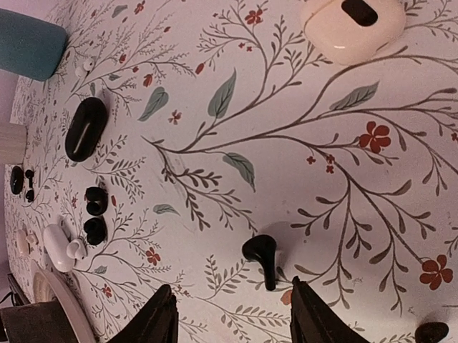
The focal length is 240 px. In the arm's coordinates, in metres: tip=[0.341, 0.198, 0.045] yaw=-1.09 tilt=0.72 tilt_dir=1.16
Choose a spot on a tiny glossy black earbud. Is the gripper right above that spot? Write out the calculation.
Tiny glossy black earbud: at (261, 259)
Where the gripper would land: (259, 274)
Offset right in the picture ≈ 0.003 m
Offset up in the picture ≈ 0.010 m
Picture right, in the arm's axes = (cos(yaw), sin(yaw)) = (cos(-1.09), sin(-1.09)) = (0.462, -0.887)
Picture up, in the arm's axes = (-sin(yaw), cos(yaw)) = (0.887, 0.462)
Move = offset right × picture right + offset up × picture up = 0.003 × (0.462, -0.887) + 0.010 × (0.887, 0.462) = (0.010, 0.002) m
Goal = tip + move = (0.341, 0.198) + (0.010, 0.002) = (0.351, 0.200) m
Distance to move = √(0.010² + 0.002²) = 0.010 m
Lined up (within 0.02 m)? 0.010 < 0.02, so yes
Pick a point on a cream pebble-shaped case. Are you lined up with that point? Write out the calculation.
Cream pebble-shaped case: at (351, 29)
Where the gripper would land: (259, 274)
Offset right in the picture ≈ 0.056 m
Offset up in the picture ≈ 0.114 m
Picture right, in the arm's axes = (cos(yaw), sin(yaw)) = (cos(-1.09), sin(-1.09)) = (0.462, -0.887)
Picture up, in the arm's axes = (-sin(yaw), cos(yaw)) = (0.887, 0.462)
Move = offset right × picture right + offset up × picture up = 0.056 × (0.462, -0.887) + 0.114 × (0.887, 0.462) = (0.127, 0.003) m
Goal = tip + move = (0.341, 0.198) + (0.127, 0.003) = (0.468, 0.201) m
Distance to move = √(0.127² + 0.003²) = 0.127 m
Lined up (within 0.02 m)? 0.127 ≥ 0.02, so no
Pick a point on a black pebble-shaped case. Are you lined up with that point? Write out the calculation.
Black pebble-shaped case: at (86, 128)
Where the gripper would land: (259, 274)
Offset right in the picture ≈ -0.155 m
Offset up in the picture ≈ 0.101 m
Picture right, in the arm's axes = (cos(yaw), sin(yaw)) = (cos(-1.09), sin(-1.09)) = (0.462, -0.887)
Picture up, in the arm's axes = (-sin(yaw), cos(yaw)) = (0.887, 0.462)
Move = offset right × picture right + offset up × picture up = -0.155 × (0.462, -0.887) + 0.101 × (0.887, 0.462) = (0.018, 0.184) m
Goal = tip + move = (0.341, 0.198) + (0.018, 0.184) = (0.359, 0.382) m
Distance to move = √(0.018² + 0.184²) = 0.185 m
Lined up (within 0.02 m)? 0.185 ≥ 0.02, so no
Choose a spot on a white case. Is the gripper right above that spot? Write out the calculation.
White case: at (58, 246)
Where the gripper would land: (259, 274)
Offset right in the picture ≈ -0.230 m
Offset up in the picture ≈ -0.017 m (as if seen from straight overhead; perspective puts the point's pixel above the landing spot)
Picture right, in the arm's axes = (cos(yaw), sin(yaw)) = (cos(-1.09), sin(-1.09)) = (0.462, -0.887)
Picture up, in the arm's axes = (-sin(yaw), cos(yaw)) = (0.887, 0.462)
Move = offset right × picture right + offset up × picture up = -0.230 × (0.462, -0.887) + (-0.017) × (0.887, 0.462) = (-0.121, 0.196) m
Goal = tip + move = (0.341, 0.198) + (-0.121, 0.196) = (0.220, 0.394) m
Distance to move = √((-0.121)² + 0.196²) = 0.230 m
Lined up (within 0.02 m)? 0.230 ≥ 0.02, so no
